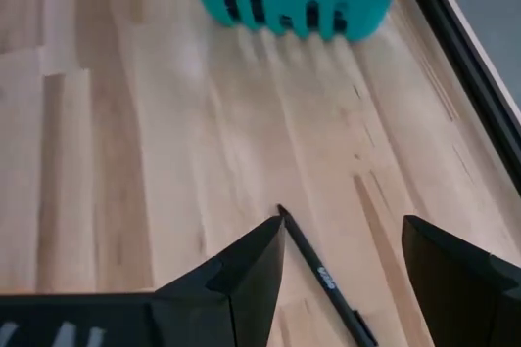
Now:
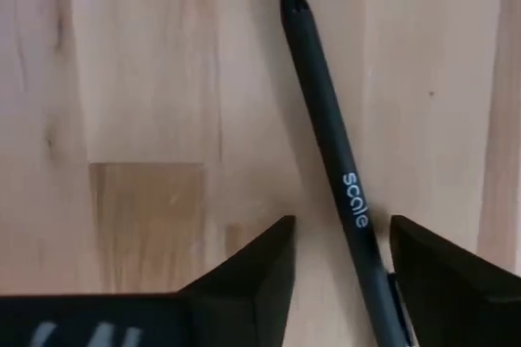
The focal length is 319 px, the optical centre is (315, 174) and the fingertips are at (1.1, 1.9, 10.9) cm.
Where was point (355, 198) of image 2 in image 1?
[326, 277]
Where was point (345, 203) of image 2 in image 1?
[321, 279]
